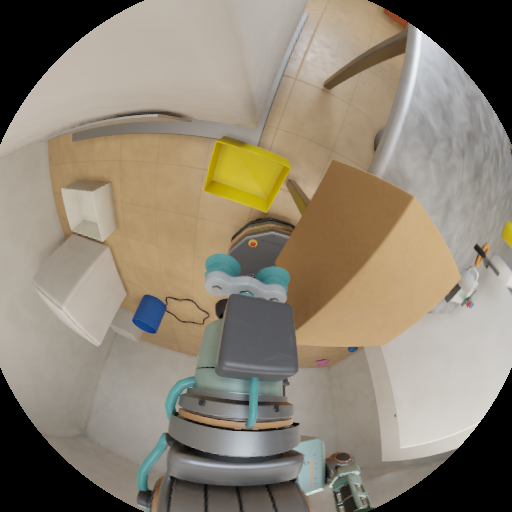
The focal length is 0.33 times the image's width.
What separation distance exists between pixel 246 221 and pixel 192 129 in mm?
692

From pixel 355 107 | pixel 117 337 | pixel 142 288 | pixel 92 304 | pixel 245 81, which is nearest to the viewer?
pixel 245 81

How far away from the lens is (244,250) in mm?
963

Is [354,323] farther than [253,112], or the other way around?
[253,112]

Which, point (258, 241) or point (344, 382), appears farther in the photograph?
point (344, 382)

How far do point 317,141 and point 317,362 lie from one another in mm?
3954

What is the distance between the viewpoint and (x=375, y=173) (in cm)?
17.8

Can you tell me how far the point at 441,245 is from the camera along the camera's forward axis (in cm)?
7.9

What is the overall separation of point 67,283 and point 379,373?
3820 millimetres

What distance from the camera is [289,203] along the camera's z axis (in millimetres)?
1035

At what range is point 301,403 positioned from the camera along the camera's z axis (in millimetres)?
2789

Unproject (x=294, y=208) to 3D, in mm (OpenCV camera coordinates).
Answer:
(252, -311, 1055)

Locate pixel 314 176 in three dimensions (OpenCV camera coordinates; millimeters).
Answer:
(359, -488, 911)

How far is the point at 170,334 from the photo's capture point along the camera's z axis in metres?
2.448

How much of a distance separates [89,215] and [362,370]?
513.7cm

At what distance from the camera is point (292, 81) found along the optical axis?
547 millimetres

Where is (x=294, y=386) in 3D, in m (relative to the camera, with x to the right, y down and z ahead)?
(0.929, 3.148, 3.134)

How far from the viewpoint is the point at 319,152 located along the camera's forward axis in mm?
814

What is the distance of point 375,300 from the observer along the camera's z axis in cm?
11.9

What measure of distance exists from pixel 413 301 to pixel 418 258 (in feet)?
0.261

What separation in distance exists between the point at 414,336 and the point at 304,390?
138.11 inches

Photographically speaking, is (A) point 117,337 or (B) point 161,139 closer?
(B) point 161,139

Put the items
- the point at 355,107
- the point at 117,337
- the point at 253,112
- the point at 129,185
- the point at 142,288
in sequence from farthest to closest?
the point at 117,337 → the point at 142,288 → the point at 129,185 → the point at 355,107 → the point at 253,112
